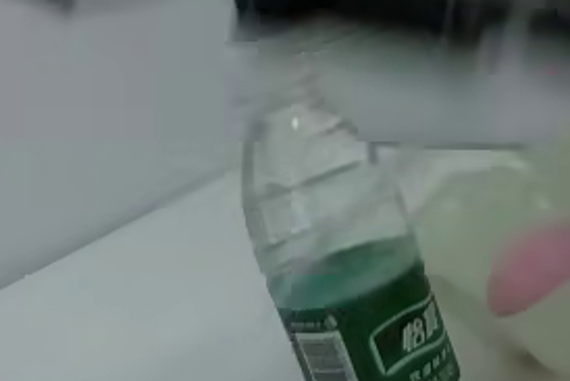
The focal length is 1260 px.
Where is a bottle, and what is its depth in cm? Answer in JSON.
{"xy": [325, 215], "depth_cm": 45.5}
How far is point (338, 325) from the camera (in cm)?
45.8
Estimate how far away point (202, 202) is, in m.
0.99
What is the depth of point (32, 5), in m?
0.95
